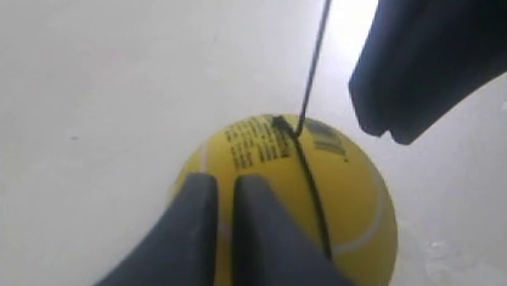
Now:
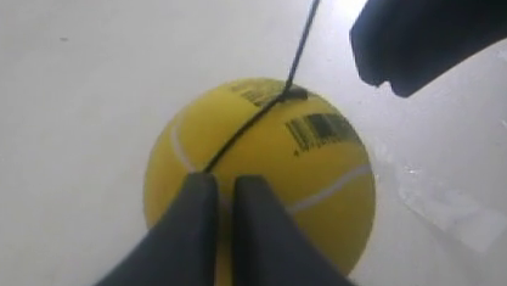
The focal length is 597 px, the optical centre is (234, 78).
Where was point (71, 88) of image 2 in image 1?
[87, 191]
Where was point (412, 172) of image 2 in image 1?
[435, 244]
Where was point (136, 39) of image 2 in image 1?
[146, 130]
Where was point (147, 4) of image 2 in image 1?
[153, 91]
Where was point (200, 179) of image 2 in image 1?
on the gripper
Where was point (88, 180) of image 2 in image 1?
out of view
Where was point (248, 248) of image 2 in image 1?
on the gripper
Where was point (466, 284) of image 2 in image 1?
out of view
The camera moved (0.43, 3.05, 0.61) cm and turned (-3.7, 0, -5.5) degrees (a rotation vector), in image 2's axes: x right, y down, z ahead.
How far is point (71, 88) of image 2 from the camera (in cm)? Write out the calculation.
In image 1: (87, 191)
Lens distortion: small
Corrected for the turn = (87, 191) rotated by (3.7, 0, 5.5) degrees = (80, 137)
Disparity in y = 137 − 88 = 49 px
Pixels from centre = 137 − 78 = 59 px
Depth = (focal length × move down − pixels from centre × move ahead) ÷ disparity = (597 × 3.05 − 59 × 0.61) ÷ 49 = (1820.85 − 35.99) ÷ 49 = 1784.86 ÷ 49 = 36.4 cm
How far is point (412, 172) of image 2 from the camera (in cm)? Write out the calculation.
In image 1: (435, 244)
Lens distortion: small
Corrected for the turn = (435, 244) rotated by (3.7, 0, 5.5) degrees = (417, 221)
Disparity in y = 221 − 172 = 49 px
Pixels from centre = 221 − 78 = 143 px
Depth = (focal length × move down − pixels from centre × move ahead) ÷ disparity = (597 × 3.05 − 143 × 0.61) ÷ 49 = (1820.85 − 87.23) ÷ 49 = 1733.62 ÷ 49 = 35.4 cm
